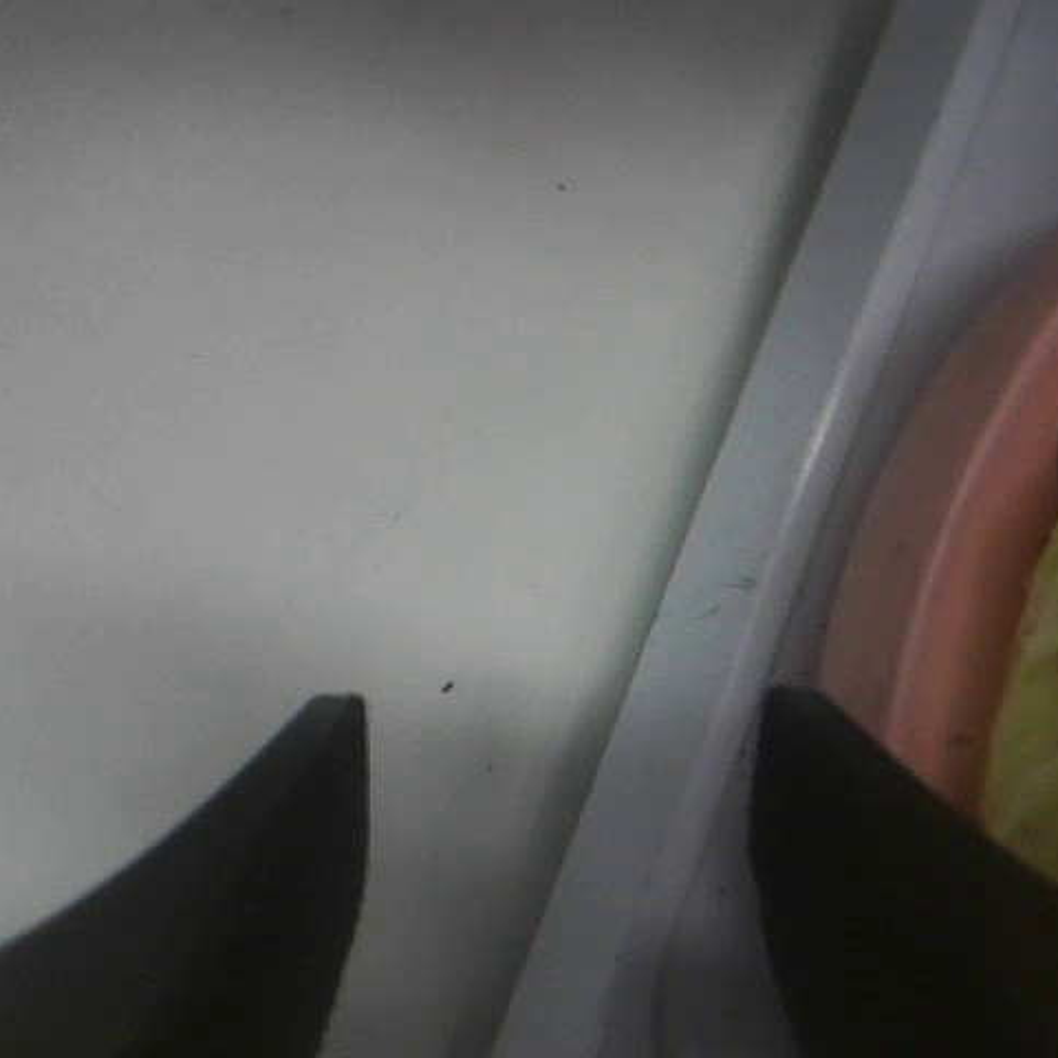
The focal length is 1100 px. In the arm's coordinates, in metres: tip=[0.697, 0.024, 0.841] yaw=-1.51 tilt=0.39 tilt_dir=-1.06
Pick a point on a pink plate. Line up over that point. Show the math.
Pink plate: pixel (966, 505)
Spot straight below the gripper: (371, 555)
Offset right in the picture ≈ 0.067 m
Offset up in the picture ≈ 0.021 m
Picture right, in the arm's axes = (cos(yaw), sin(yaw)) = (cos(-1.51), sin(-1.51)) = (0.061, -0.998)
Picture up, in the arm's axes = (-sin(yaw), cos(yaw)) = (0.998, 0.061)
Move = offset right · picture right + offset up · picture up = 0.067 · (0.061, -0.998) + 0.021 · (0.998, 0.061) = (0.025, -0.066) m
Goal = tip + move = (0.697, 0.024) + (0.025, -0.066) = (0.722, -0.042) m
Length of the move = √(0.025² + (-0.066)²) = 0.071 m
Already lined up (within 0.02 m)? 0.071 ≥ 0.02, so no
